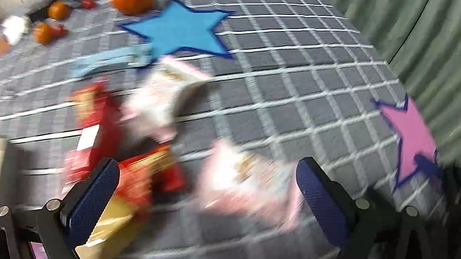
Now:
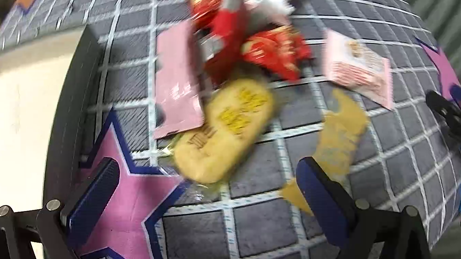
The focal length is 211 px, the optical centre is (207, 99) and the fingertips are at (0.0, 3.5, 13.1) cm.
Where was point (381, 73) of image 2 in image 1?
[279, 193]
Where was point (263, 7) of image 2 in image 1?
[142, 121]
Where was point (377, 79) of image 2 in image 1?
[269, 203]
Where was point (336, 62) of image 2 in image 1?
[216, 190]
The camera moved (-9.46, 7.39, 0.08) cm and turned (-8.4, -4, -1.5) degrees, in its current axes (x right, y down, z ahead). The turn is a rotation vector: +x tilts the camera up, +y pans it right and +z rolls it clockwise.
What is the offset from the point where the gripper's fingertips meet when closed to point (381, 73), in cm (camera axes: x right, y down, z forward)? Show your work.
Same point in image 1: (279, 193)
Lens distortion: too large to triangulate
Depth ~ 14.5 cm
Right of the camera ~ 16.1 cm
Down from the camera ~ -2.4 cm
From the fingertips = (right, down, depth) - fingertips = (16.1, -2.4, 14.5) - (0.0, 3.5, 13.1) = (16.1, -5.9, 1.4) cm
Would the fingertips close on that exact spot? no
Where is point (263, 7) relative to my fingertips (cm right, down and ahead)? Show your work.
Same point in image 1: (142, 121)
Lens distortion: too large to triangulate
Depth ~ 17.5 cm
Right of the camera ~ 5.1 cm
Down from the camera ~ -8.4 cm
From the fingertips = (right, down, depth) - fingertips = (5.1, -8.4, 17.5) - (0.0, 3.5, 13.1) = (5.1, -11.9, 4.4) cm
Would the fingertips close on that exact spot? no
